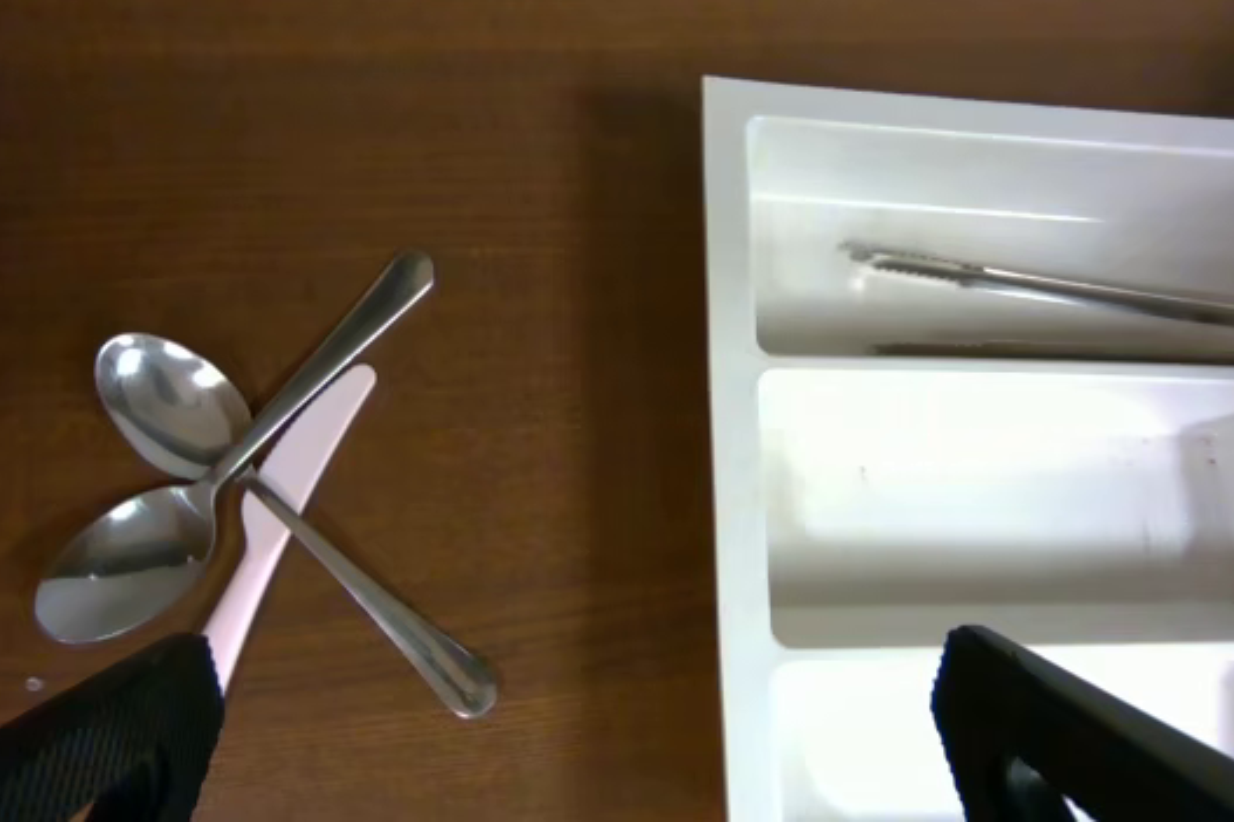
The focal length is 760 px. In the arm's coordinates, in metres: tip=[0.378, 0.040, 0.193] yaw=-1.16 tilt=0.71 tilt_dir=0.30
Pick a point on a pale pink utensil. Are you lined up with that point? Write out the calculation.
Pale pink utensil: at (296, 460)
Where the gripper would land if lowered straight down: (530, 620)
Error right in the picture ≈ -0.091 m
Error up in the picture ≈ 0.058 m
Picture right, in the arm's axes = (cos(yaw), sin(yaw)) = (cos(-1.16), sin(-1.16)) = (0.399, -0.917)
Picture up, in the arm's axes = (-sin(yaw), cos(yaw)) = (0.917, 0.399)
Move = error right · picture right + error up · picture up = -0.091 · (0.399, -0.917) + 0.058 · (0.917, 0.399) = (0.017, 0.107) m
New position = tip + move = (0.378, 0.040) + (0.017, 0.107) = (0.395, 0.147) m
Length of the move = √(0.017² + 0.107²) = 0.108 m
Lined up (within 0.02 m)? 0.108 ≥ 0.02, so no
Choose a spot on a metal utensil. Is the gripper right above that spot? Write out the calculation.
Metal utensil: at (129, 565)
Where the gripper would land if lowered straight down: (530, 620)
Error right in the picture ≈ -0.142 m
Error up in the picture ≈ 0.018 m
Picture right, in the arm's axes = (cos(yaw), sin(yaw)) = (cos(-1.16), sin(-1.16)) = (0.399, -0.917)
Picture up, in the arm's axes = (-sin(yaw), cos(yaw)) = (0.917, 0.399)
Move = error right · picture right + error up · picture up = -0.142 · (0.399, -0.917) + 0.018 · (0.917, 0.399) = (-0.040, 0.137) m
New position = tip + move = (0.378, 0.040) + (-0.040, 0.137) = (0.338, 0.177) m
Length of the move = √((-0.040)² + 0.137²) = 0.143 m
Lined up (within 0.02 m)? 0.143 ≥ 0.02, so no
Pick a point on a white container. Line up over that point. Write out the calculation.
White container: at (1078, 504)
Where the gripper would land if lowered straight down: (530, 620)
Error right in the picture ≈ 0.235 m
Error up in the picture ≈ 0.049 m
Picture right, in the arm's axes = (cos(yaw), sin(yaw)) = (cos(-1.16), sin(-1.16)) = (0.399, -0.917)
Picture up, in the arm's axes = (-sin(yaw), cos(yaw)) = (0.917, 0.399)
Move = error right · picture right + error up · picture up = 0.235 · (0.399, -0.917) + 0.049 · (0.917, 0.399) = (0.139, -0.196) m
New position = tip + move = (0.378, 0.040) + (0.139, -0.196) = (0.517, -0.156) m
Length of the move = √(0.139² + (-0.196)²) = 0.240 m
Lined up before moving (within 0.02 m)? 0.240 ≥ 0.02, so no
